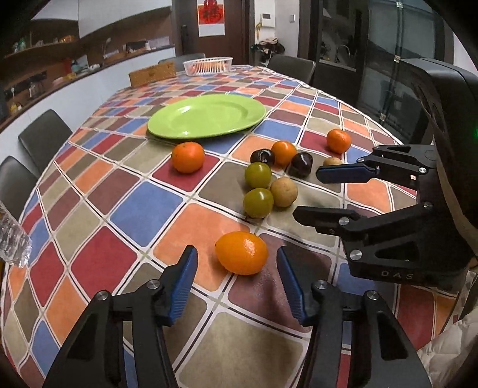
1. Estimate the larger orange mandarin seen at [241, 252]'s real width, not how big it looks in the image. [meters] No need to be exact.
0.04
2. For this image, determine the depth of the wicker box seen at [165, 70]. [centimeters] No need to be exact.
73
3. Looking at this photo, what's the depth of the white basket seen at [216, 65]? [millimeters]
716
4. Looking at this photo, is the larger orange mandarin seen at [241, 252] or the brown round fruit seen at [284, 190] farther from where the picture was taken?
brown round fruit
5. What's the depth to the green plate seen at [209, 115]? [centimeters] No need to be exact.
33
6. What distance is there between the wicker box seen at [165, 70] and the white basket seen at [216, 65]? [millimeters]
281
